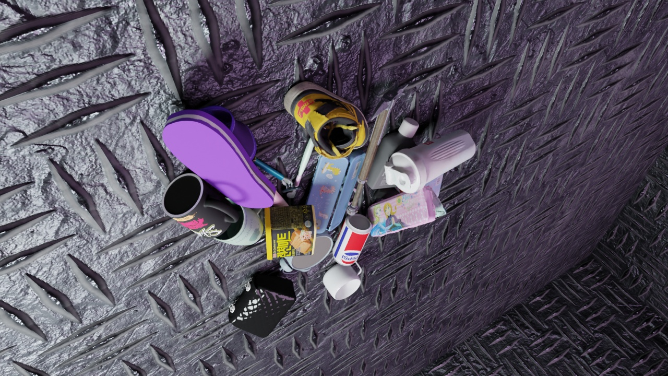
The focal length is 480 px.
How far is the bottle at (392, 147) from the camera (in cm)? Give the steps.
Edge pixels: (411, 118), (374, 189)
Real size across the line of sight ≈ 18.2 cm
Size in the image = sqrt((411 - 374)^2 + (189 - 118)^2) = 80 px
Distance = focal length * real size / size in the image = 480 * 18.2 / 80 = 109.2 cm
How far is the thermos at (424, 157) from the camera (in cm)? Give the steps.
Edge pixels: (385, 181), (472, 138)
Real size across the line of sight ≈ 21.3 cm
Size in the image = sqrt((472 - 385)^2 + (181 - 138)^2) = 97 px
Distance = focal length * real size / size in the image = 480 * 21.3 / 97 = 105.4 cm
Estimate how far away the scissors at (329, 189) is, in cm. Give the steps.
Edge pixels: (310, 188), (354, 188)
Real size across the line of sight ≈ 10.2 cm
Size in the image = 354 - 310 = 44 px
Distance = focal length * real size / size in the image = 480 * 10.2 / 44 = 111.3 cm
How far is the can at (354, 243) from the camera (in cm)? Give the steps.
Edge pixels: (362, 214), (340, 265)
Real size across the line of sight ≈ 14.0 cm
Size in the image = sqrt((362 - 340)^2 + (265 - 214)^2) = 56 px
Distance = focal length * real size / size in the image = 480 * 14.0 / 56 = 120.0 cm
